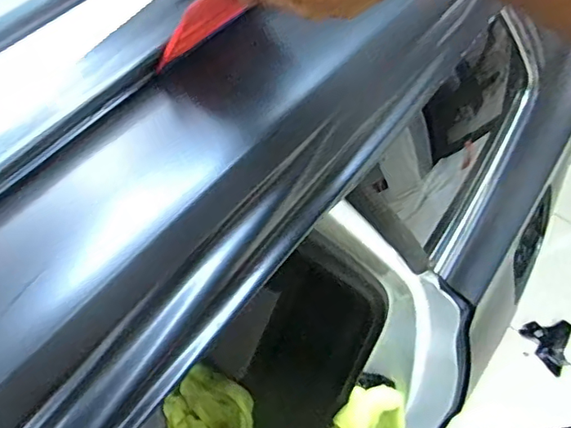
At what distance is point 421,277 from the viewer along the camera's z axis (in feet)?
2.472

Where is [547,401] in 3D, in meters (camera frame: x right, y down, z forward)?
(0.942, 0.684, 1.972)

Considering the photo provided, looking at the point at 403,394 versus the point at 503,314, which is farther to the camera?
the point at 503,314

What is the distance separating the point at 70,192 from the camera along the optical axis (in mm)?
325

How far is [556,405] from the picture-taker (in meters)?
1.967

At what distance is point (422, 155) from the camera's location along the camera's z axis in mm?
738

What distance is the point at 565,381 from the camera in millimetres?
1962

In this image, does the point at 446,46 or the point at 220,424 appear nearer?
the point at 446,46

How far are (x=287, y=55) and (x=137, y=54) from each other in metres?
0.109

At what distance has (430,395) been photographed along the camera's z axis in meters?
0.890

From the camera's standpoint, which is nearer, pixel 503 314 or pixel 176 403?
pixel 503 314

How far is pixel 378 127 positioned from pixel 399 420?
60.5 cm

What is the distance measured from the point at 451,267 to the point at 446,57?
32.1cm

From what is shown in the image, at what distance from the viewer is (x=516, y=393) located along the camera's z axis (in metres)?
1.997

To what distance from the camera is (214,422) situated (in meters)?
1.045

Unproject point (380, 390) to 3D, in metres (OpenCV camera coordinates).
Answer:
(0.154, 0.296, 0.876)

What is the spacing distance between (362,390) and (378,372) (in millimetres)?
45

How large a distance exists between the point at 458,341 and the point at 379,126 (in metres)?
0.475

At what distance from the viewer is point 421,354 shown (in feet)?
2.751

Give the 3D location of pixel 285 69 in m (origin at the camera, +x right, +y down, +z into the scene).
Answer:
(-0.002, -0.103, 0.376)

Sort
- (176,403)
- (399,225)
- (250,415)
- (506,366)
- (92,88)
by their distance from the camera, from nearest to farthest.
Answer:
(92,88) < (399,225) < (250,415) < (176,403) < (506,366)

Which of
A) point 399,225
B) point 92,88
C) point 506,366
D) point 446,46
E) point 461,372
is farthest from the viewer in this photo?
point 506,366

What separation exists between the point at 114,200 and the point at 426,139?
504 mm
